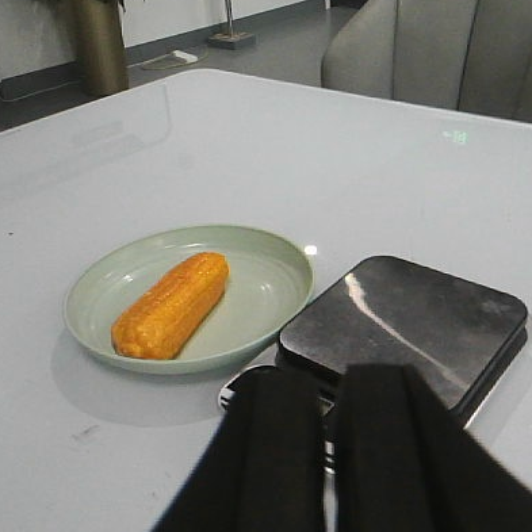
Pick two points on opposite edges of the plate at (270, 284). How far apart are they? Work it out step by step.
True size ≈ 19.3 cm
Edges: (65, 320), (313, 279)
Apparent size = √((313 - 65)² + (320 - 279)²) = 251 px
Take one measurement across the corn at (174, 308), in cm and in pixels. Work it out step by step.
True size ≈ 4.5 cm
Edges: (153, 287), (195, 329)
Apparent size = √((195 - 153)² + (329 - 287)²) = 59 px
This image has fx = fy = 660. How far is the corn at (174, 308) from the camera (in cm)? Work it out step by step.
Distance from the camera = focal length × true size / apparent size = 660 × 4.5 / 59 = 50.3 cm
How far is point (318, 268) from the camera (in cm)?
60.2
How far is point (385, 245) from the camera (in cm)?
63.4
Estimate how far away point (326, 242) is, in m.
0.643
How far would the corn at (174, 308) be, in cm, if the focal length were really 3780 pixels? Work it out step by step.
Distance from the camera = focal length × true size / apparent size = 3780 × 4.5 / 59 = 288.3 cm
